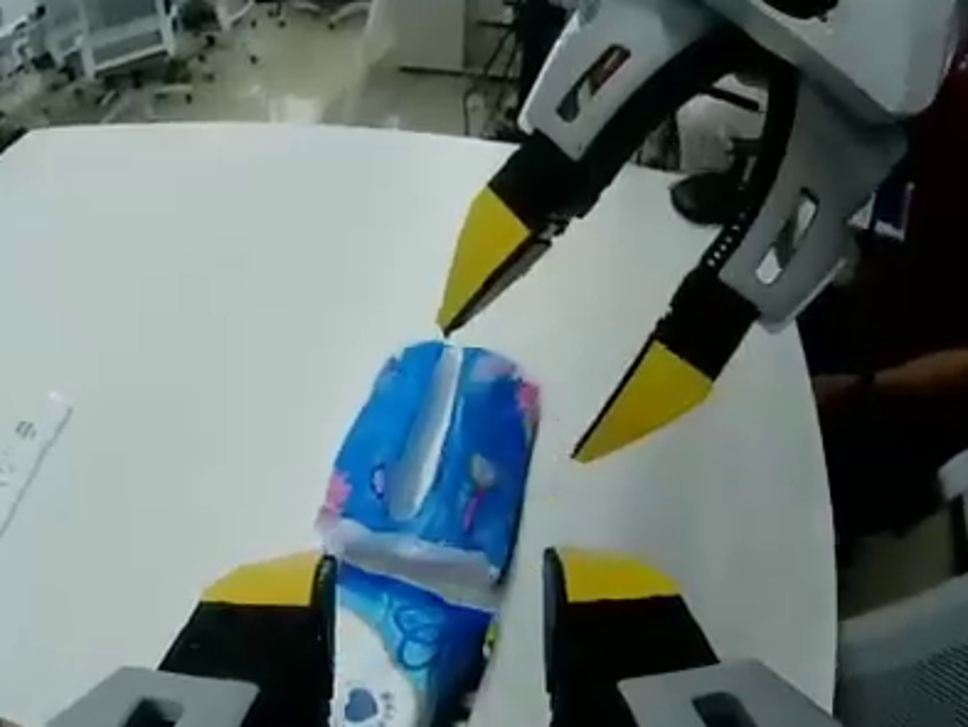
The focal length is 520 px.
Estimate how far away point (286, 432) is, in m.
0.33
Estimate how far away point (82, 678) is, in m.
0.21
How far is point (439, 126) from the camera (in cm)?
217.5
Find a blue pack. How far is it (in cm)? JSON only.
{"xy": [449, 518], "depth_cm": 23.8}
